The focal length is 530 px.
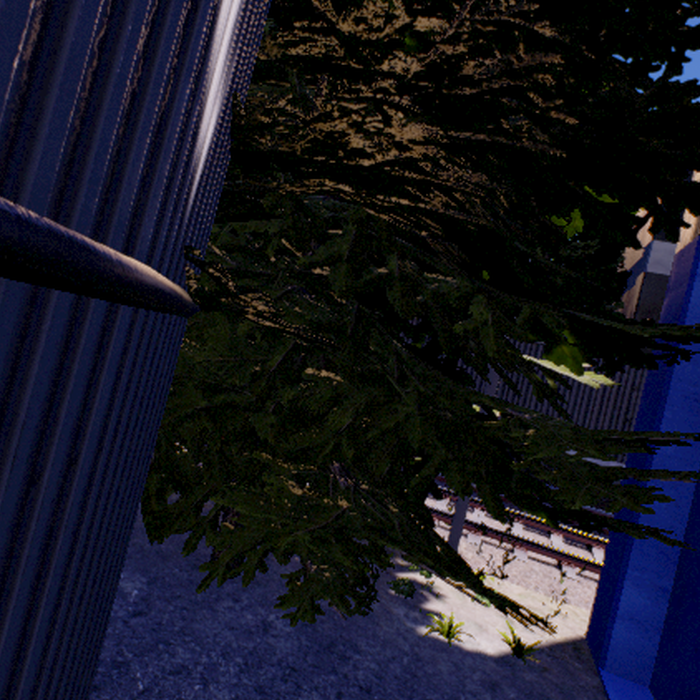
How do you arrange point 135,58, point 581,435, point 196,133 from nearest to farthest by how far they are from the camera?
point 135,58, point 196,133, point 581,435

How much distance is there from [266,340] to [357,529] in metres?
2.15

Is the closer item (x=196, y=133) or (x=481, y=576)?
(x=196, y=133)

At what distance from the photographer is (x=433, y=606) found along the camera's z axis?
671 centimetres

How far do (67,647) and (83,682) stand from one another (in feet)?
3.05

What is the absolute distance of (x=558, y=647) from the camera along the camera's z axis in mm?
6506

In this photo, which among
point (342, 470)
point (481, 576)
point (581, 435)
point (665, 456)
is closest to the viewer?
point (342, 470)

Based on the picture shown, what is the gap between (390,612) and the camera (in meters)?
6.21

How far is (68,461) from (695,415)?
6574 mm

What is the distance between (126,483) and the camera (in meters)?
2.30

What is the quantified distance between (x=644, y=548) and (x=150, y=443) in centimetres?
574

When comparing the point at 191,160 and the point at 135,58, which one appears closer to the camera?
the point at 135,58

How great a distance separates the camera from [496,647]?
608cm

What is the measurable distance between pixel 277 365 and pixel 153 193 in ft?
9.05

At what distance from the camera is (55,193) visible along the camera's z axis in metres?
1.00

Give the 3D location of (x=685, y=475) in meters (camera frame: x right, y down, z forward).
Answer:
(2.33, 0.87, 3.84)

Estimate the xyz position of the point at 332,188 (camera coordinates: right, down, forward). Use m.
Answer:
(-0.14, -1.18, 3.84)

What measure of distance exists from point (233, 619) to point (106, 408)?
438 centimetres

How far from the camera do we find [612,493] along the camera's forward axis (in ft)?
11.6

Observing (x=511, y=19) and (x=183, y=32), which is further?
(x=511, y=19)

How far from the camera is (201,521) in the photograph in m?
4.94

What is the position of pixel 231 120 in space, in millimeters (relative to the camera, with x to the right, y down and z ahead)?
(-606, -1166, 2631)

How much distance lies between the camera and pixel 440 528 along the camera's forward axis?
9706 millimetres
